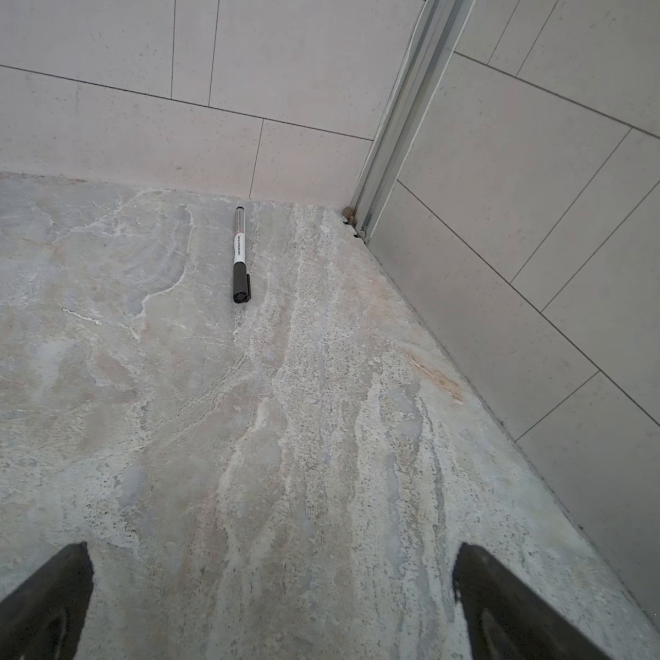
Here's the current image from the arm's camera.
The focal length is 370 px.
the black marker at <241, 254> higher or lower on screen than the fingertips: higher
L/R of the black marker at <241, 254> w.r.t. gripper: left
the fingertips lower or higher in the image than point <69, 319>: lower
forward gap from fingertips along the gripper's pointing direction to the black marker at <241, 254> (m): 0.260
